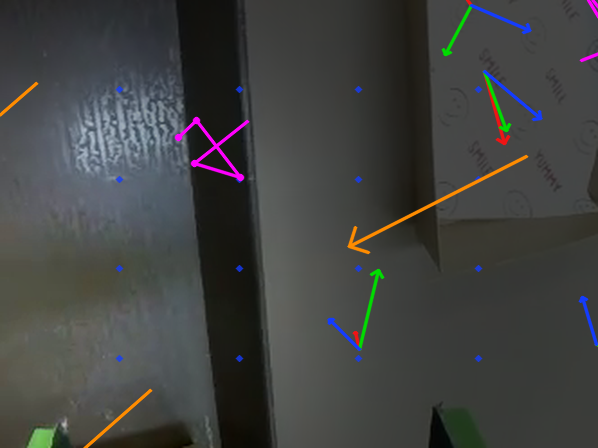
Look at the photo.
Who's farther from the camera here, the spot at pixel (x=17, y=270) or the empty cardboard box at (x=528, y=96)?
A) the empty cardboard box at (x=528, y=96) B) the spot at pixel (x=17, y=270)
A
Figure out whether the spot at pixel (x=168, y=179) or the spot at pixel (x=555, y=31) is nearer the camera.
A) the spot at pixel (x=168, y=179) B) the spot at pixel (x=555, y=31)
A
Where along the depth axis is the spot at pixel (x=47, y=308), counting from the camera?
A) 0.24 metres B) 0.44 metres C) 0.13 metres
A
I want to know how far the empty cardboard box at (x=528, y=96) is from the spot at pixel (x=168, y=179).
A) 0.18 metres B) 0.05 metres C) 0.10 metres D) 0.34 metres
A
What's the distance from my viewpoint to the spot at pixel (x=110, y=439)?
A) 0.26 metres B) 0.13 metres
A
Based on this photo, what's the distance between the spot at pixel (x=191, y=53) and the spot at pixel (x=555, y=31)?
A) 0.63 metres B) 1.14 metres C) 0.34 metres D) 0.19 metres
D
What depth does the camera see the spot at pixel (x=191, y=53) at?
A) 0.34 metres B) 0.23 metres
B
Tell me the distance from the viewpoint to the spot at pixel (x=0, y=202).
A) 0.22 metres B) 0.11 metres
A
